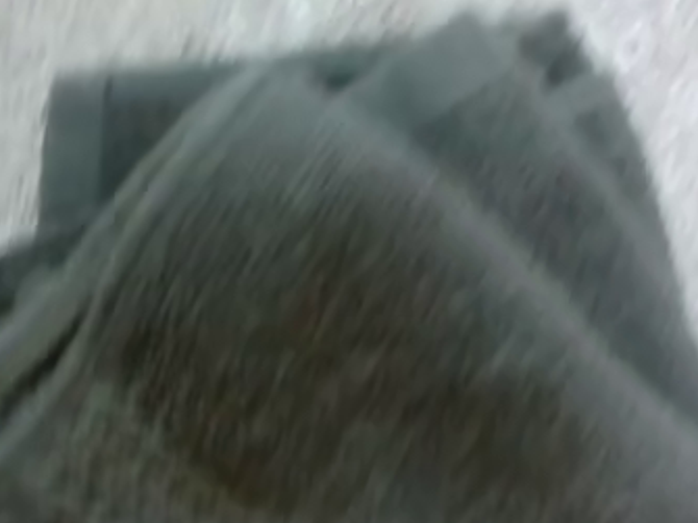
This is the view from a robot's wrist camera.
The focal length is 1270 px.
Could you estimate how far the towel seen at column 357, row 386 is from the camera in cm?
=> 22.7
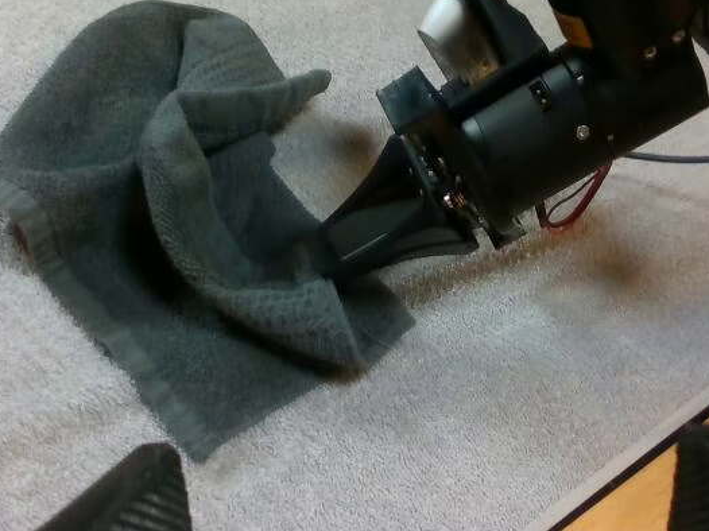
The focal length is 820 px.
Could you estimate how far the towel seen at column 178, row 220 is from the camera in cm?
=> 40.2
